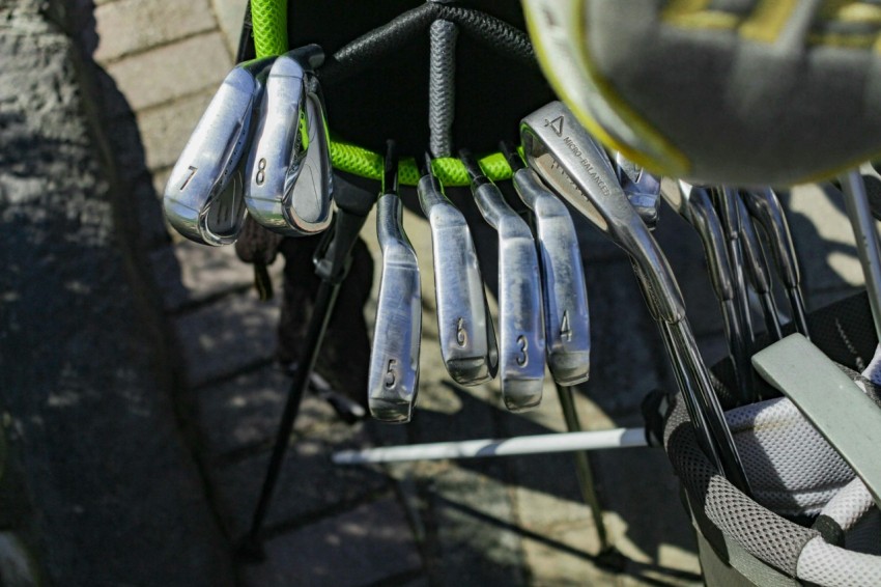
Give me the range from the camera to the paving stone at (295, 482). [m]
1.56 m.
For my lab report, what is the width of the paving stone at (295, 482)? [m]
0.09 m.
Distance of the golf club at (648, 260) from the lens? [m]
0.89 m.
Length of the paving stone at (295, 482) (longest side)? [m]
0.20 m.
